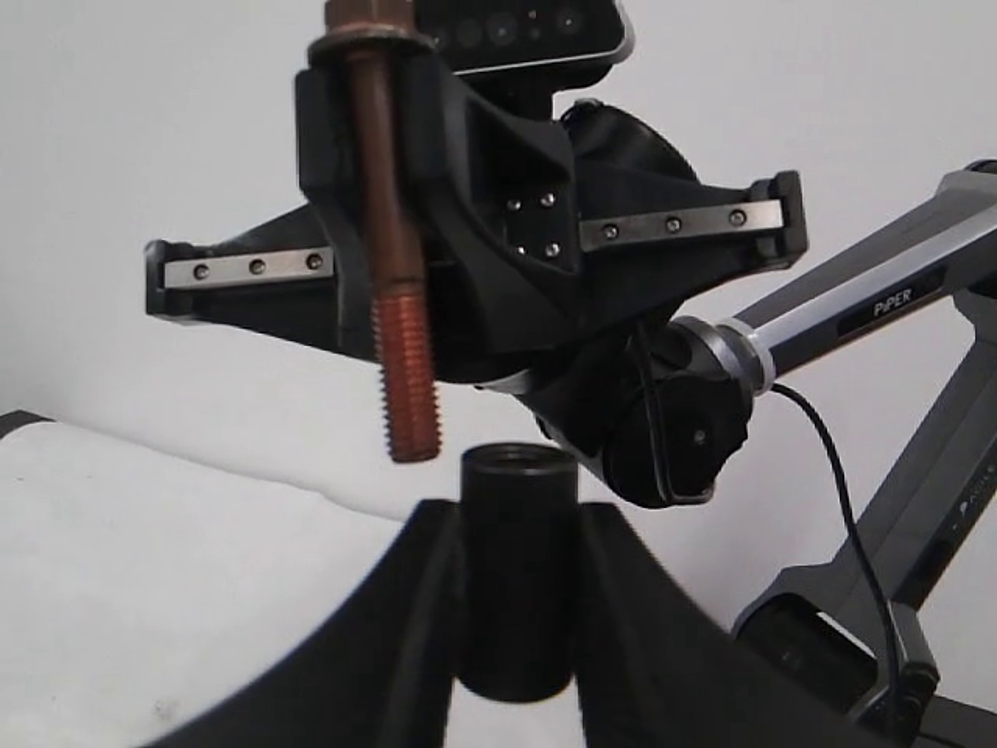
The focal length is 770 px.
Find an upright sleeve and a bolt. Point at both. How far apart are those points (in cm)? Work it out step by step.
Upright sleeve: at (514, 599), depth ≈ 10.4 cm
Bolt: at (402, 359), depth ≈ 12.2 cm
Difference across the image ≈ 3.6 cm
Depth difference = 12.2 - 10.4 = 1.8 cm
Straight-line distance = √(difference across the image² + depth difference²) = √(3.6² + 1.8²) = 4.0 cm
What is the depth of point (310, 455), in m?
0.764
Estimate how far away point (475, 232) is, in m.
0.138
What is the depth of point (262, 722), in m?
0.062
